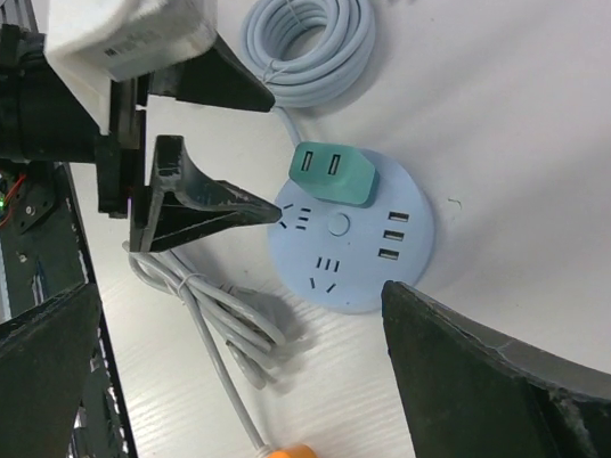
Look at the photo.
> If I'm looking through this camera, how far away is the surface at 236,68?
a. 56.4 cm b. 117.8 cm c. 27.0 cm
c
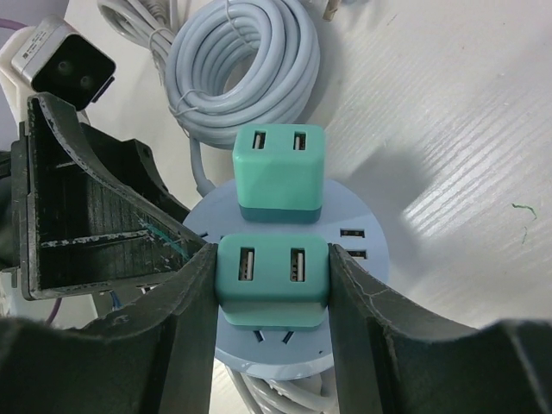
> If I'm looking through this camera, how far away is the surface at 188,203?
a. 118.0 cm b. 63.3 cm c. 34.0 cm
c
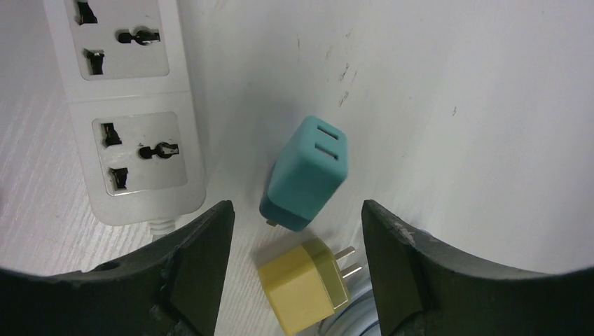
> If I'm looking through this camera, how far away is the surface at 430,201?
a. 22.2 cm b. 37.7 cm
a
